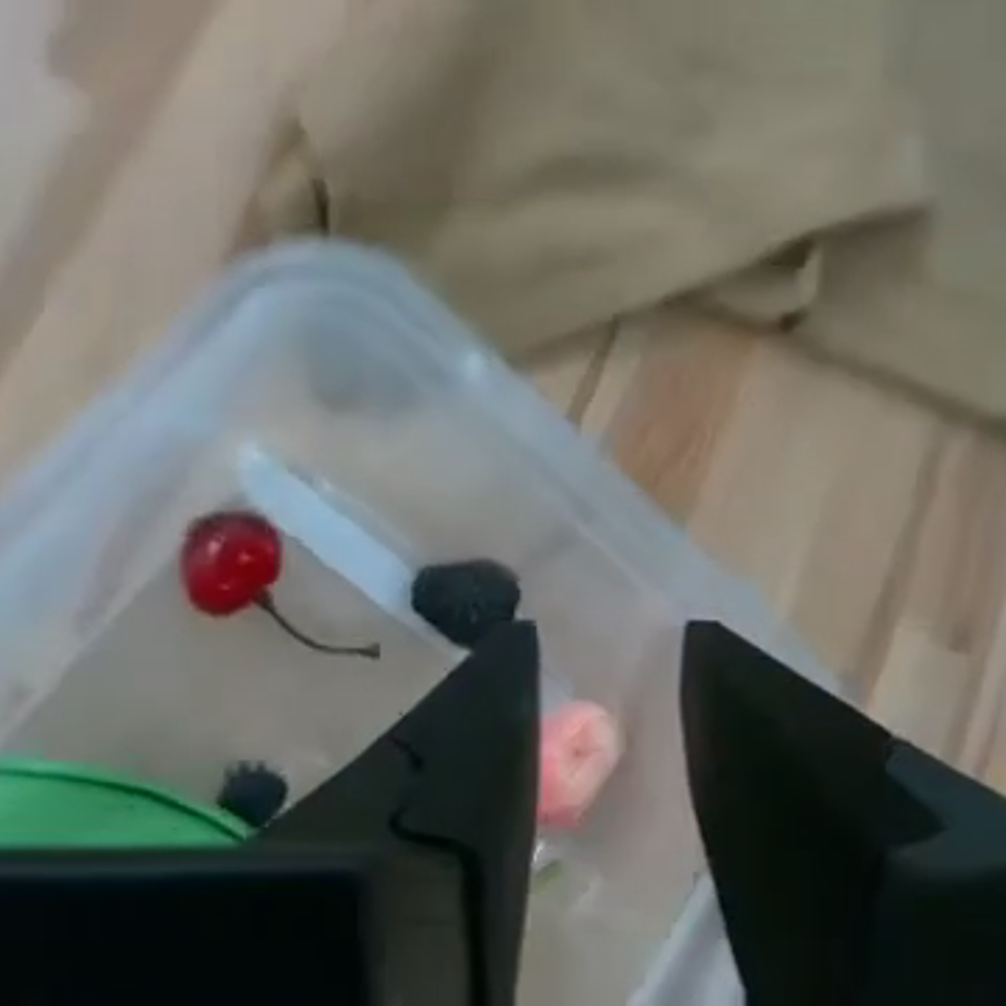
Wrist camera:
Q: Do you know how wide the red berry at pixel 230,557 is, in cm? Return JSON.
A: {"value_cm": 2.2}
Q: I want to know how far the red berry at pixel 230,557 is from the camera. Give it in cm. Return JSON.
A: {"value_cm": 20.0}
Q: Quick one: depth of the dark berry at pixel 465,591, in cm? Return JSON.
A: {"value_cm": 22.2}
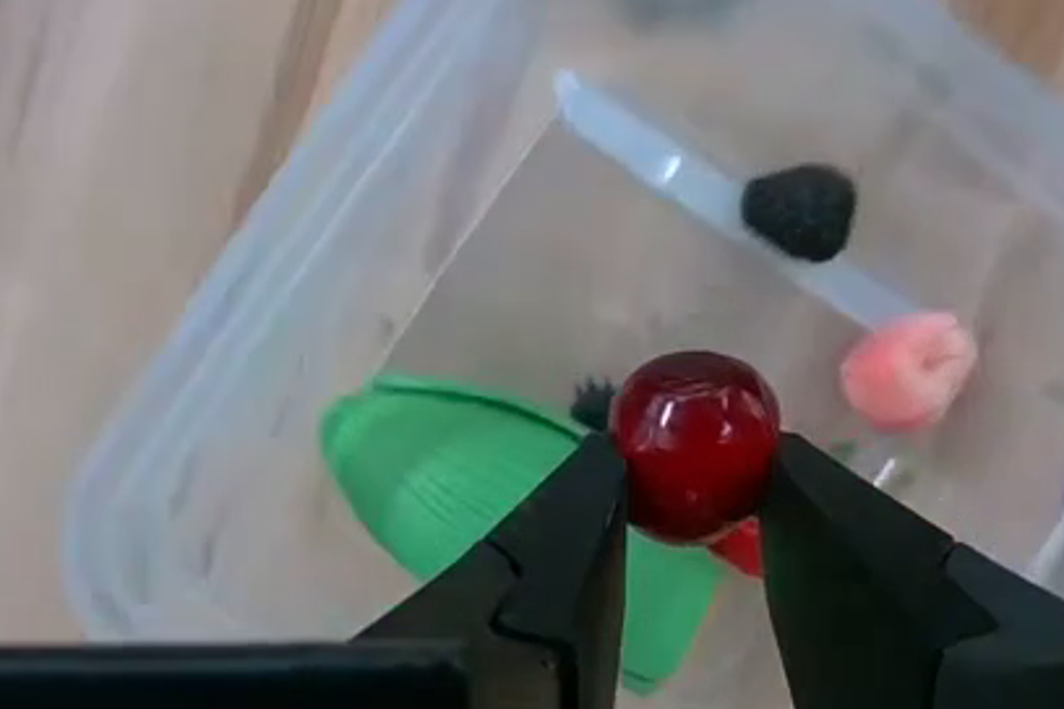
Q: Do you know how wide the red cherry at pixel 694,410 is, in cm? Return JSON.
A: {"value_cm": 1.8}
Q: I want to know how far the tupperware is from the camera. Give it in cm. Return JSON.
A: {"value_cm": 20.9}
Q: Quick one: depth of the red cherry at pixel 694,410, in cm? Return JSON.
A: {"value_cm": 9.6}
